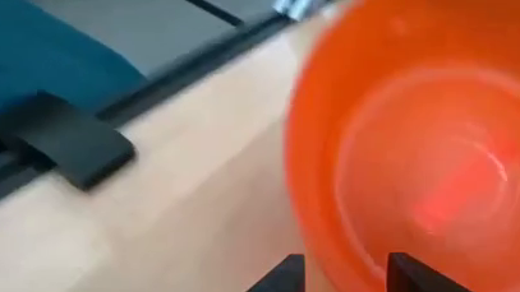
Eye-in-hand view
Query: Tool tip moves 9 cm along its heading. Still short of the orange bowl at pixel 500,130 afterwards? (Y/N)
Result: N
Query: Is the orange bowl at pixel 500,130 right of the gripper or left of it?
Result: Right
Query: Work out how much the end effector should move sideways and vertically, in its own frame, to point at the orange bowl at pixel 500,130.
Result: 5.4 cm to the right, 2.9 cm up
